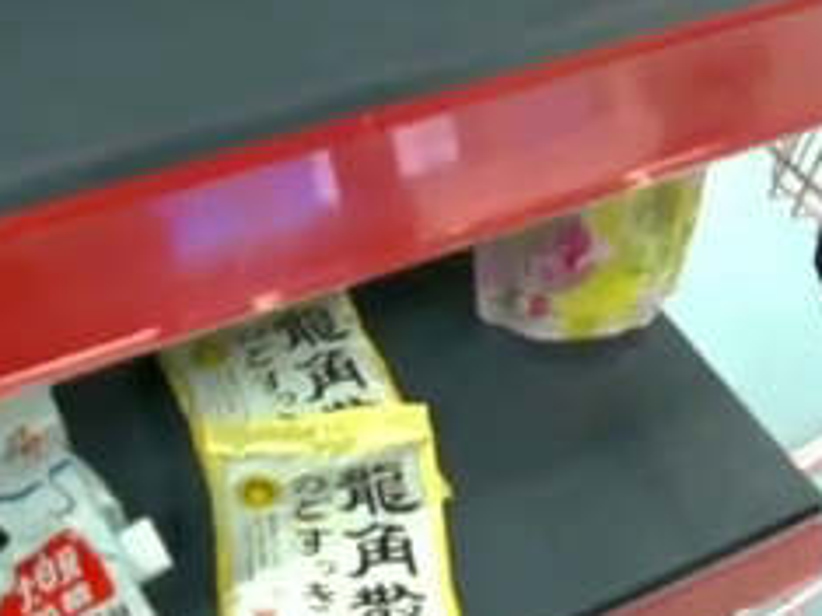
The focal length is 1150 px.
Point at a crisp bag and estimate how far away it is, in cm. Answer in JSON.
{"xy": [337, 575], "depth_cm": 62.1}
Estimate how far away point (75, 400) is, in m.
0.724
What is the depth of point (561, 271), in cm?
72.9
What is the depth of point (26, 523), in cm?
61.3
